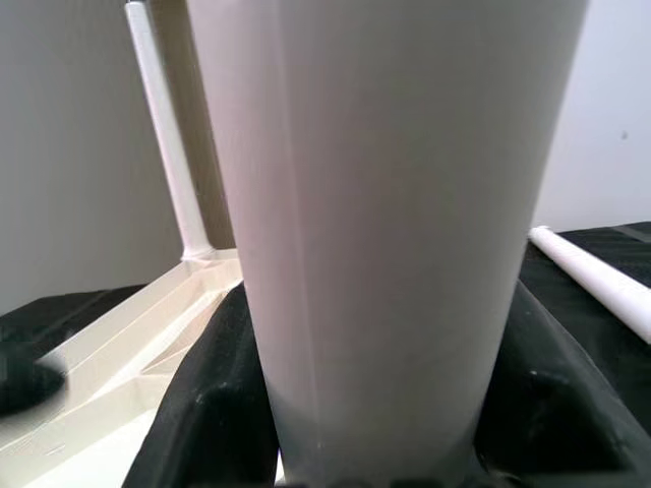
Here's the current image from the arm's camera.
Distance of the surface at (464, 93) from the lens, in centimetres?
4 cm.
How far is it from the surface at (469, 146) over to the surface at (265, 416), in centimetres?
5 cm.
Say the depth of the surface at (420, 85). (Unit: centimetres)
4 cm.
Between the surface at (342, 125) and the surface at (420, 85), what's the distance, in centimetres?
1 cm.
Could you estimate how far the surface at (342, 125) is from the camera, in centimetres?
5 cm.
